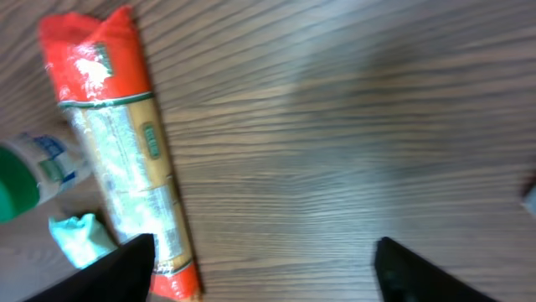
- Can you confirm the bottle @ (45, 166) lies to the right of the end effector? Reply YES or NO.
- NO
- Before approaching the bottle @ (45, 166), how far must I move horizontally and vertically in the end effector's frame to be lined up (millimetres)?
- 198 millimetres to the left / 42 millimetres down
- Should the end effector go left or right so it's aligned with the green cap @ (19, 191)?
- left
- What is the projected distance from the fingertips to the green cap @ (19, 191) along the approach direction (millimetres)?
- 115 millimetres
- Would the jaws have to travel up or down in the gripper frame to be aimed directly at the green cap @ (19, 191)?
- down
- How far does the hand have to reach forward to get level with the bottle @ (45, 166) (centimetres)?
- 13.9 centimetres
